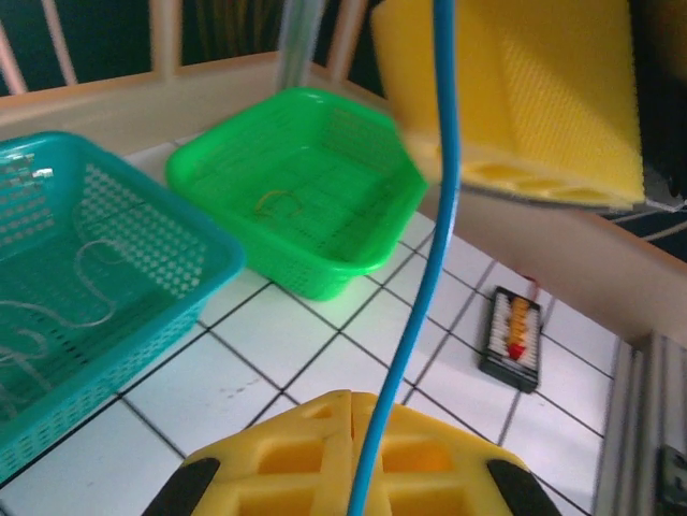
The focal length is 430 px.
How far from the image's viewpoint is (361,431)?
0.073 m

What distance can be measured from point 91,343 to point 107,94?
1.047 ft

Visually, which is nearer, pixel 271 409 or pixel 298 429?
pixel 298 429

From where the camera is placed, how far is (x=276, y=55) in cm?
73.5

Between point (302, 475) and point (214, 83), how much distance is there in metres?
0.694

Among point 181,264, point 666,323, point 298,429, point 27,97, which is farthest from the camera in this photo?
point 666,323

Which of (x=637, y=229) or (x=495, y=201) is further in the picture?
(x=495, y=201)

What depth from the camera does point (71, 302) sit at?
40.6cm

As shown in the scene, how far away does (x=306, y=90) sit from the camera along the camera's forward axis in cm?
67.8

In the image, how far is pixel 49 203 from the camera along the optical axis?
0.443 meters

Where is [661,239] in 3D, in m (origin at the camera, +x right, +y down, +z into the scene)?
(0.439, -0.029, 0.576)

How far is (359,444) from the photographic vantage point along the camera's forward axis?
0.225 feet

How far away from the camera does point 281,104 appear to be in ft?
2.081

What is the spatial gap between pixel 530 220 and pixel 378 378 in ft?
1.268

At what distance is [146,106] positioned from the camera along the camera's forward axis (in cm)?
57.6

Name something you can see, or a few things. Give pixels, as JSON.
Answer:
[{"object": "blue cable", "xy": [432, 272]}]

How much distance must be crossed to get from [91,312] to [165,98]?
0.336 metres

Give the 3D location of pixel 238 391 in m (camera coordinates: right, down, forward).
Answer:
(-0.096, 0.122, 0.395)
